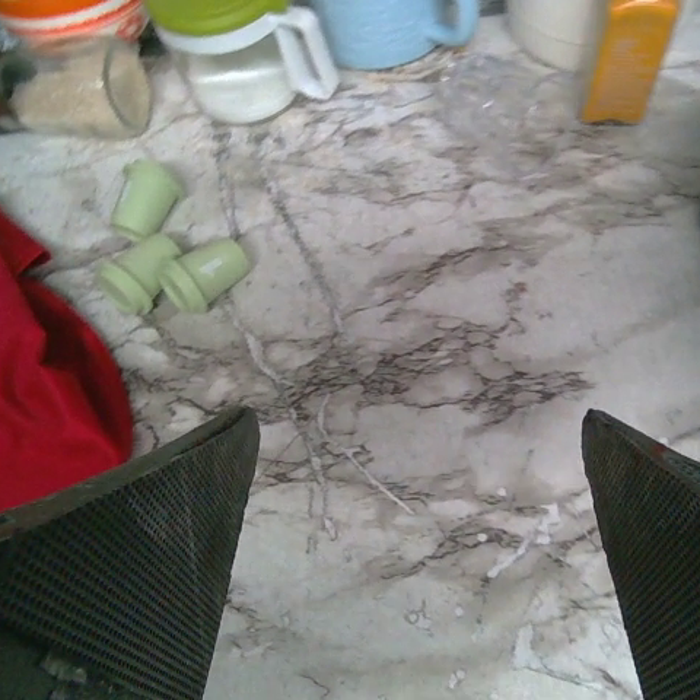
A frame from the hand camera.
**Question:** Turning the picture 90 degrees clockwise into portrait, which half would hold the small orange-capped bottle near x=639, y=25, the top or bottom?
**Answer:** bottom

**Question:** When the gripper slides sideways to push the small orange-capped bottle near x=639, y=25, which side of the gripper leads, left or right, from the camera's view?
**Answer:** right

